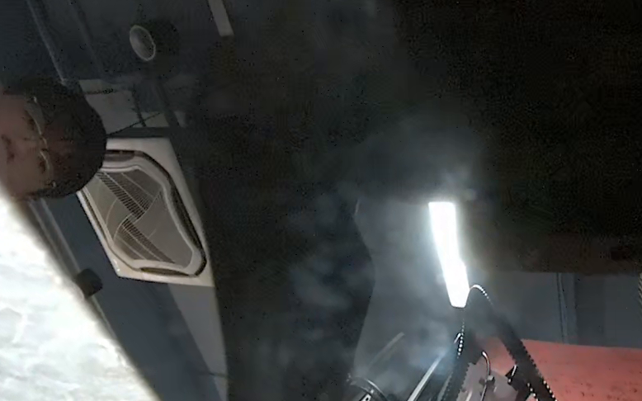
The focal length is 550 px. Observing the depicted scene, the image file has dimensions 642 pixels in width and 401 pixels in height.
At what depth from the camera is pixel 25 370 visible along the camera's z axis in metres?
0.14

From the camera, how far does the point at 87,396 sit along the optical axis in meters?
0.15

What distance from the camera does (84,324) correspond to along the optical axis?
0.435 feet

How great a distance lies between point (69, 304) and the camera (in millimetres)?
127

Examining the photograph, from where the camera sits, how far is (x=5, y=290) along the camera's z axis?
4.82 inches
